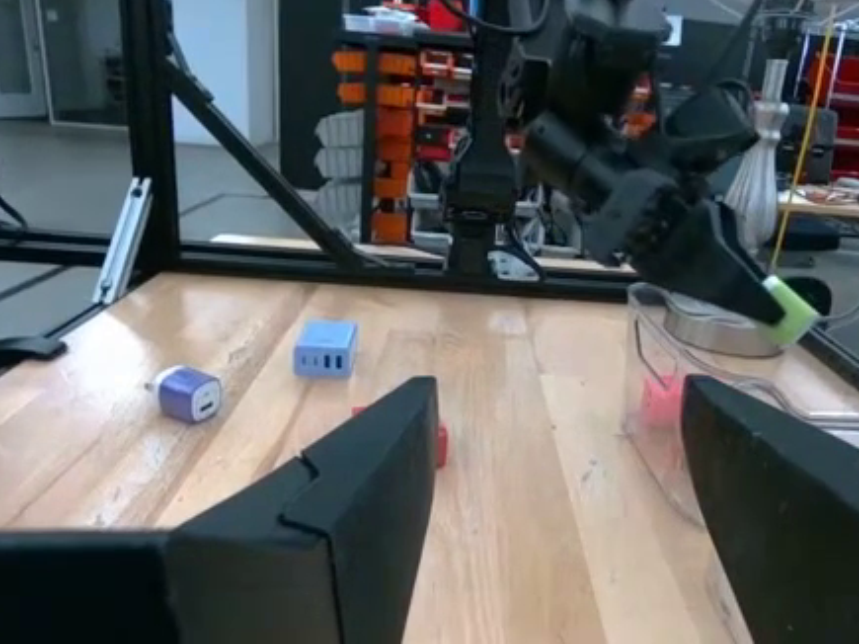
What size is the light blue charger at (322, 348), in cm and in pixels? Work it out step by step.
Real size ≈ 4.7 cm
Opposite edges: (295, 348), (354, 348)
Size in pixels = 354 − 295 = 59 px
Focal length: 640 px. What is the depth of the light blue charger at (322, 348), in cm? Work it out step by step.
Distance = focal length × real size / size in pixels = 640 × 4.7 / 59 = 51.0 cm
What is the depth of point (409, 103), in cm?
260.4
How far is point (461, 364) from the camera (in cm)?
56.9
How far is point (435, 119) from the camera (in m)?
2.58
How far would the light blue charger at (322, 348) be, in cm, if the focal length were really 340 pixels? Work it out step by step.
Distance = focal length × real size / size in pixels = 340 × 4.7 / 59 = 27.1 cm
